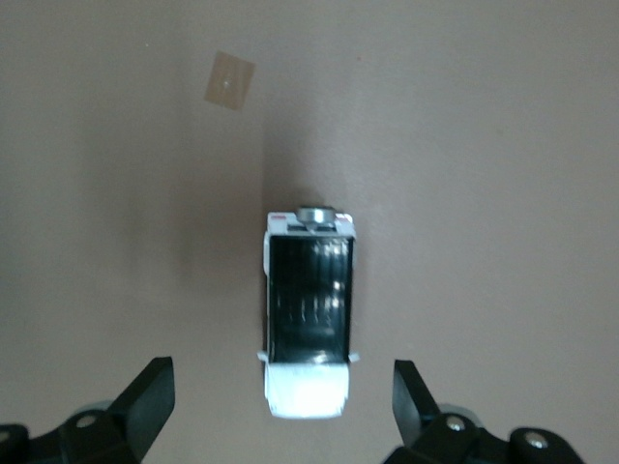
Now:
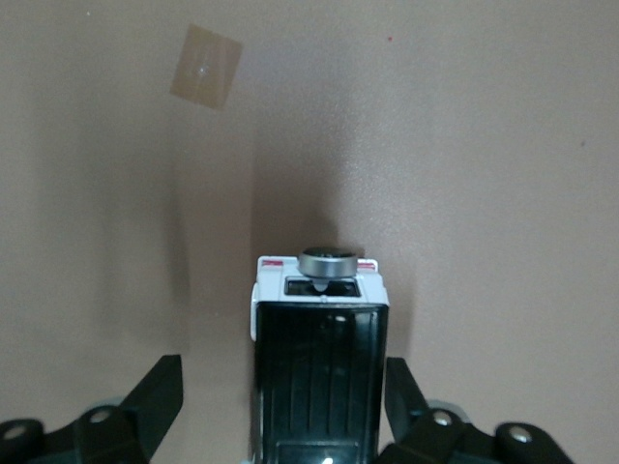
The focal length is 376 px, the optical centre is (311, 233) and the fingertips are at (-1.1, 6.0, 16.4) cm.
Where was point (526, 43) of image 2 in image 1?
[457, 60]
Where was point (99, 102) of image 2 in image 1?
[151, 108]
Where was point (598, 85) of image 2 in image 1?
[509, 90]
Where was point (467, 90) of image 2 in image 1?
[415, 94]
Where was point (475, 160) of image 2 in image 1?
[422, 145]
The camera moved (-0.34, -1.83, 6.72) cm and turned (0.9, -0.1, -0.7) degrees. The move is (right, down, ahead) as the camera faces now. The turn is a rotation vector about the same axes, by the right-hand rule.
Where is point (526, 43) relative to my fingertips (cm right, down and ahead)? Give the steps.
In image 1: (457, 60)
Lens distortion: small
With the camera's turn undone = (457, 60) rotated by (-0.9, 0.1, 0.7) degrees = (459, 69)
Shift in x = 459 - 526 = -67 px
Pixels from centre = 459 - 311 = 148 px
Depth = (focal length · move right - pixels from centre · move ahead) / shift = (376 · (-0.34) - 148 · 6.72) / (-67) = (-127.84 - 994.56) / (-67) = -1122.4 / (-67) = 16.8 cm
Right of the camera ≈ 9.8 cm
Down from the camera ≈ -8.7 cm
From the fingertips = (right, down, depth) - fingertips = (9.8, -8.7, 16.8) - (-1.1, 6.0, 16.4) = (10.9, -14.7, 0.4) cm
Would the fingertips close on that exact spot? no
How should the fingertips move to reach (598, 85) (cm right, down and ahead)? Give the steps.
In image 1: (509, 90)
Lens distortion: small
With the camera's turn undone = (509, 90) rotated by (-0.9, 0.1, 0.7) degrees = (510, 99)
Shift in x = 510 - 598 = -88 px
Pixels from centre = 510 - 311 = 199 px
Depth = (focal length · move right - pixels from centre · move ahead) / shift = (376 · (-0.34) - 199 · 6.72) / (-88) = (-127.84 - 1337.28) / (-88) = -1465.12 / (-88) = 16.6 cm
Right of the camera ≈ 12.8 cm
Down from the camera ≈ -6.7 cm
From the fingertips = (right, down, depth) - fingertips = (12.8, -6.7, 16.6) - (-1.1, 6.0, 16.4) = (13.9, -12.7, 0.2) cm
Would the fingertips close on that exact spot? no
